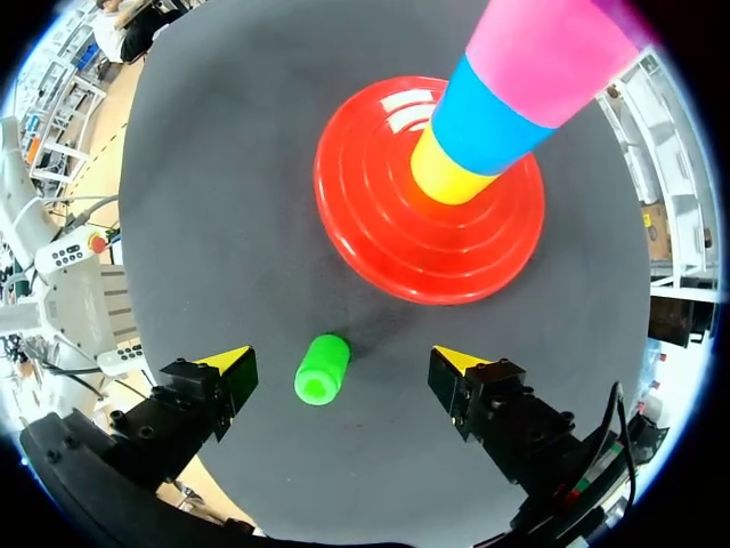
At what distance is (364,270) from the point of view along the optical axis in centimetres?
13.6

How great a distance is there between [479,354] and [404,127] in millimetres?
166

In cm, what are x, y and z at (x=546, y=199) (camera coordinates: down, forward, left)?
(-5.6, 14.6, -16.3)

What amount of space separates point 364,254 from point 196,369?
0.10m

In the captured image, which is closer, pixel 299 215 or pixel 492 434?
pixel 492 434

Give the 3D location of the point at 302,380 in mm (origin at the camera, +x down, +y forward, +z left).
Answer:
(56, 108, 24)

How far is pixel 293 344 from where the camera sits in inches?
6.39

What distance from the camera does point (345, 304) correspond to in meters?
0.16

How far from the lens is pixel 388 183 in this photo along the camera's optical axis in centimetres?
13.3

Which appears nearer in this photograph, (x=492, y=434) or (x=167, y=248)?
(x=492, y=434)

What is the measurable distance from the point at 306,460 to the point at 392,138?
263mm

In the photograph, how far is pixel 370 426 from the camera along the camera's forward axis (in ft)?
0.52

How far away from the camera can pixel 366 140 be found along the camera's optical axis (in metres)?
0.14

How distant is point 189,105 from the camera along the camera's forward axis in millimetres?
173

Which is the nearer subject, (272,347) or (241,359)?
(241,359)

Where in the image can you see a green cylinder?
(322,368)

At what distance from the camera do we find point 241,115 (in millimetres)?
167
